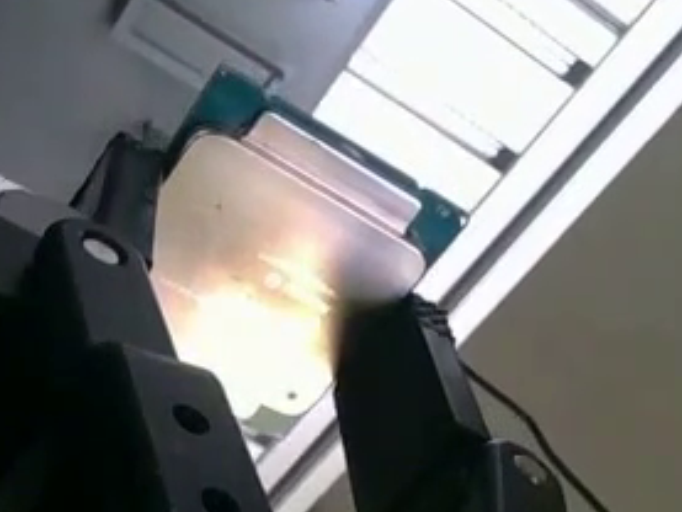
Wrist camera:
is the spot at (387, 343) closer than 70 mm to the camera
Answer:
No
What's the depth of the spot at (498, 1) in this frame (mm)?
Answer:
343 mm
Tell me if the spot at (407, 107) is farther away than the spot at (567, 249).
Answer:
No
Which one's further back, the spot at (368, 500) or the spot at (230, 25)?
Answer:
The spot at (230, 25)
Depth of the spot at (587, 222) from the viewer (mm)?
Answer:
1339 mm
